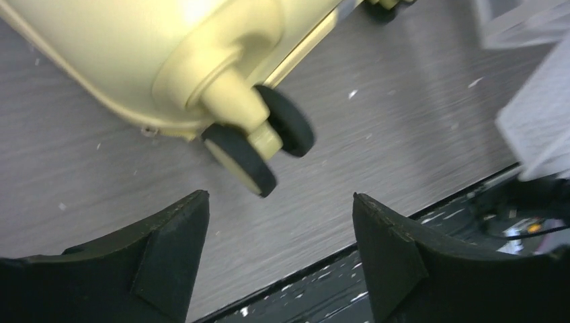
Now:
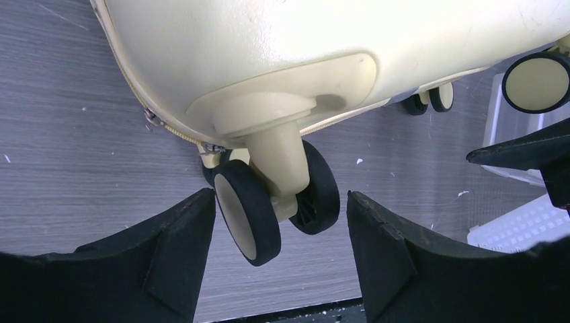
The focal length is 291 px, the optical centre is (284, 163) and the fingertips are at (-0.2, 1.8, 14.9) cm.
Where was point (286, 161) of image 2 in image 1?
[235, 102]
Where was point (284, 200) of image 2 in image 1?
[257, 134]
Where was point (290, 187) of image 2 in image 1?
[251, 121]
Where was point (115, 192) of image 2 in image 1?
[151, 202]
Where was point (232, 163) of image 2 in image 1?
[210, 128]
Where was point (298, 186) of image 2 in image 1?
[258, 117]
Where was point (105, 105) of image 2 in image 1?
[112, 135]
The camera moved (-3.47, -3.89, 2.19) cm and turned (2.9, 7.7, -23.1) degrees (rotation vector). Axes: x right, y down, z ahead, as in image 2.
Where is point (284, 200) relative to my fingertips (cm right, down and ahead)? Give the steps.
Same point in image 1: (257, 134)
Lens distortion: small
Corrected for the turn = (257, 134) rotated by (-2.9, -7.7, 23.1) degrees = (229, 132)
Parallax in y = 132 - 200 = -68 px
Pixels from centre = 132 - 163 = -31 px
Depth = (focal length · move down - pixels from centre · move ahead) / parallax = (291 · (-3.89) - (-31) · 2.19) / (-68) = (-1131.99 - (-67.89)) / (-68) = -1064.1 / (-68) = 15.6 cm
Right of the camera = (x - centre x) · depth / focal length = (284 - 284) · 15.6 / 291 = 0.0 cm
Down from the camera = (y - centre y) · depth / focal length = (200 - 163) · 15.6 / 291 = 2.0 cm
From the fingertips = (right, down, depth) - fingertips = (0.0, 2.0, 15.6) - (-0.2, 1.8, 14.9) = (0.2, 0.2, 0.7) cm
Between the fingers? yes
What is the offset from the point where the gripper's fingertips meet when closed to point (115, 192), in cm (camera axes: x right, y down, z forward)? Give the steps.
Same point in image 1: (151, 202)
Lens distortion: small
Corrected for the turn = (151, 202) rotated by (-2.9, -7.7, 23.1) degrees = (92, 152)
Parallax in y = 152 - 192 = -40 px
Pixels from centre = 152 - 163 = -11 px
Depth = (focal length · move down - pixels from centre · move ahead) / parallax = (291 · (-3.89) - (-11) · 2.19) / (-40) = (-1131.99 - (-24.09)) / (-40) = -1107.9 / (-40) = 27.7 cm
Right of the camera ≈ -16.2 cm
Down from the camera ≈ 2.8 cm
From the fingertips = (right, down, depth) - fingertips = (-16.2, 2.8, 27.7) - (-0.2, 1.8, 14.9) = (-16.0, 1.0, 12.8) cm
Between the fingers? no
